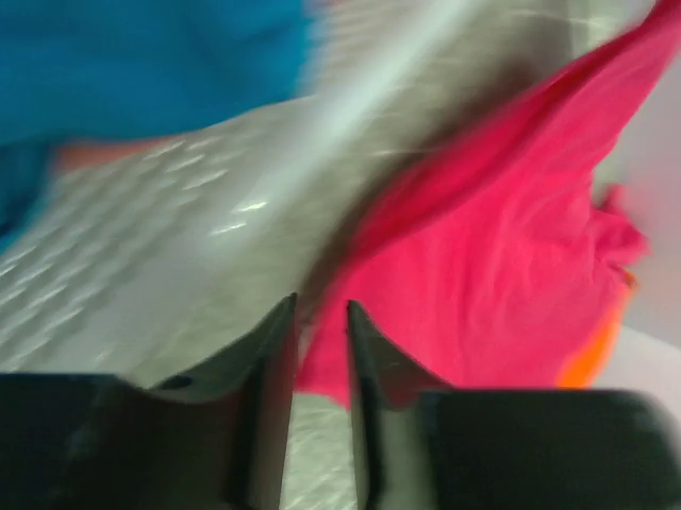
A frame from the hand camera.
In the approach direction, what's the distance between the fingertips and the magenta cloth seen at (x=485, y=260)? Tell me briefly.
Still 7.3 inches.
